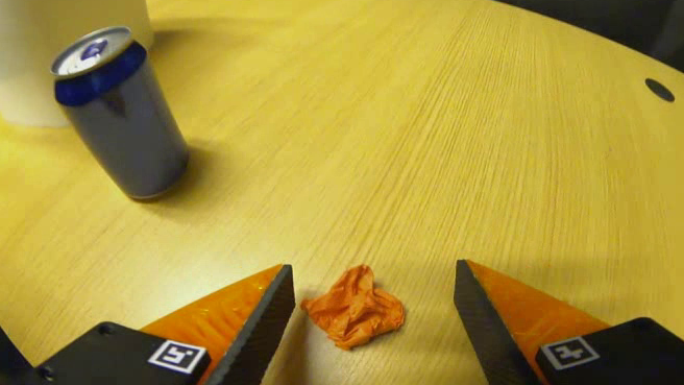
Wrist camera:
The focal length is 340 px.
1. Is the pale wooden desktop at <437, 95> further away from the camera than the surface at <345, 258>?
Yes
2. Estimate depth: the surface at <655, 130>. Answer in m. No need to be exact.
It's about 0.26 m away.
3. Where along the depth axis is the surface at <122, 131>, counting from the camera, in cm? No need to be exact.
16 cm or so.
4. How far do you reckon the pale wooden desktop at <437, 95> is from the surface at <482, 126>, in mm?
Best guess: 52 mm.
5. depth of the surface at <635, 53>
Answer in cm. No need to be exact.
That's 39 cm.
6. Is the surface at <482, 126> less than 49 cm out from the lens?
Yes
